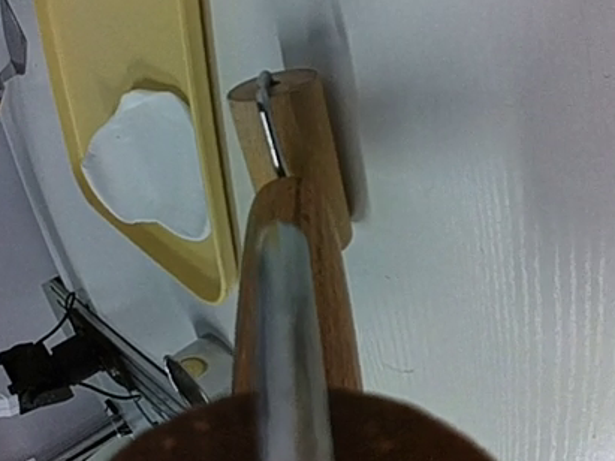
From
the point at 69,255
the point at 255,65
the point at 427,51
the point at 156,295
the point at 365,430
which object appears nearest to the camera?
the point at 365,430

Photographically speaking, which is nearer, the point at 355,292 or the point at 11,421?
the point at 355,292

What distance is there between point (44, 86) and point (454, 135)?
1.388ft

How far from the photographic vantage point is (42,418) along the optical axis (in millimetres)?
825

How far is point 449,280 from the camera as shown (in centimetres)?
16.8

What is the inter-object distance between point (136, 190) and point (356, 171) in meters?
0.179

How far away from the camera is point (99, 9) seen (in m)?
0.274

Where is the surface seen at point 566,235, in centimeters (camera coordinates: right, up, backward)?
(7.0, -0.2, -12.7)

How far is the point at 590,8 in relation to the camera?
96mm

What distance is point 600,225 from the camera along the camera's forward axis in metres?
0.118

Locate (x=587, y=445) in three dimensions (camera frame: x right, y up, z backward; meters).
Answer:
(0.096, -0.076, -0.150)

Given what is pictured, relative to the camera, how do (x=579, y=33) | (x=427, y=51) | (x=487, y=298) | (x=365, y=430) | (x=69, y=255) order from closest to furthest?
(x=365, y=430) < (x=579, y=33) < (x=427, y=51) < (x=487, y=298) < (x=69, y=255)

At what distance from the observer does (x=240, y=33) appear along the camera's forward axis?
189 millimetres

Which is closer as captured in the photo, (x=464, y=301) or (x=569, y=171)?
(x=569, y=171)

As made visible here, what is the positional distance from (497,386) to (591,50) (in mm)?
120

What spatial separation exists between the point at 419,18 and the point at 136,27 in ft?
0.576

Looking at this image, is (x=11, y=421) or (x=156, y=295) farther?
(x=11, y=421)

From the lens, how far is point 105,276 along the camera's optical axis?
1.764 ft

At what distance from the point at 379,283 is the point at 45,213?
0.630m

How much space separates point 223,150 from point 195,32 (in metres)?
0.056

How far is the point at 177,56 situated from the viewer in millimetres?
229

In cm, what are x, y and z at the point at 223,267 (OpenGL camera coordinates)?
(-4.4, -2.0, -27.0)

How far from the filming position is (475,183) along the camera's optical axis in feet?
0.469
